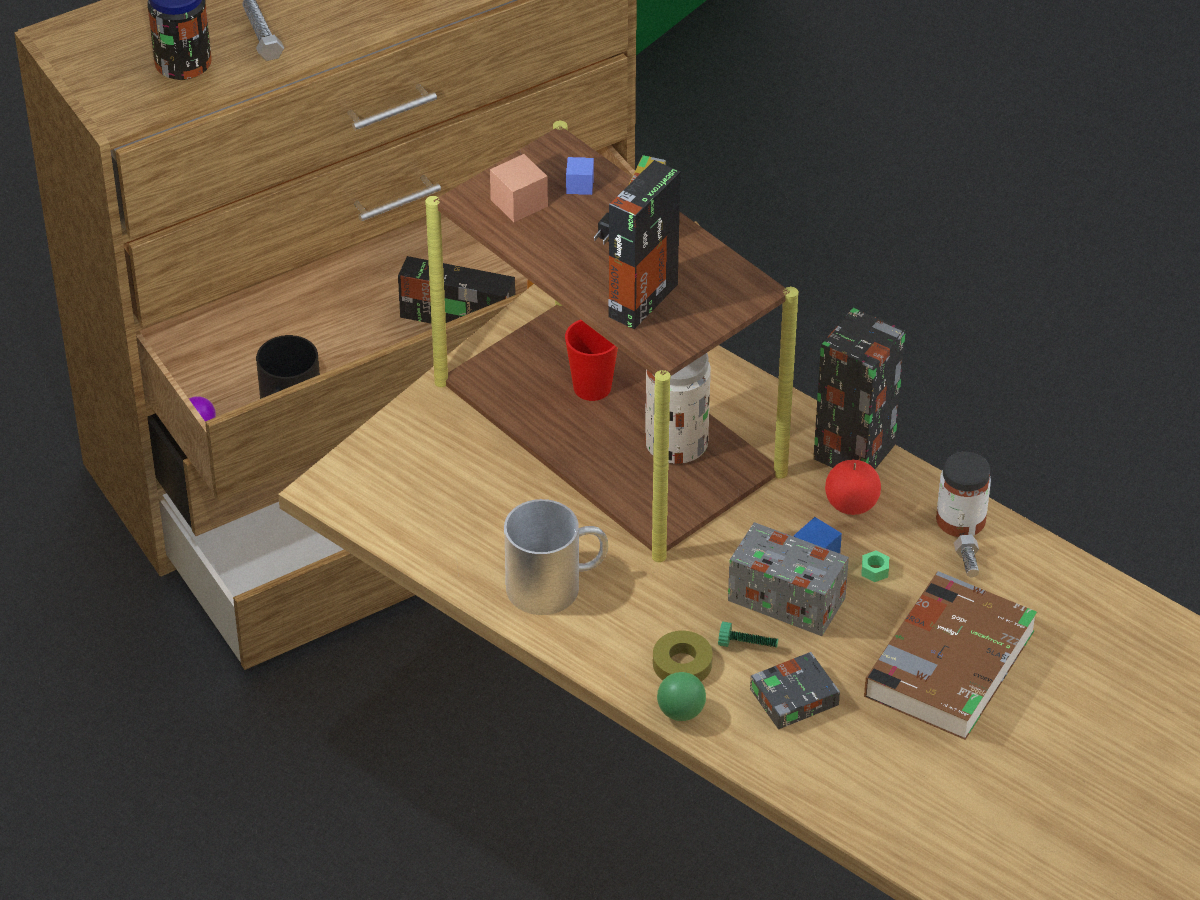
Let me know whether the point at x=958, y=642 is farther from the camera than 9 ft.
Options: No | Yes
Yes

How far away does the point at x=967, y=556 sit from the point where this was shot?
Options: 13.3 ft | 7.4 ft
13.3 ft

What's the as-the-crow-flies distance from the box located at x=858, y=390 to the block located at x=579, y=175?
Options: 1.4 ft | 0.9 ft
1.4 ft

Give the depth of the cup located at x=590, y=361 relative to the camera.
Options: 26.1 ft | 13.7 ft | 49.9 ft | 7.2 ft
13.7 ft

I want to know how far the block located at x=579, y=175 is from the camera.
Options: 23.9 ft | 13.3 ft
13.3 ft

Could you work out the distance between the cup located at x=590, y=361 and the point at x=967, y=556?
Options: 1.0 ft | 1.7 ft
1.7 ft

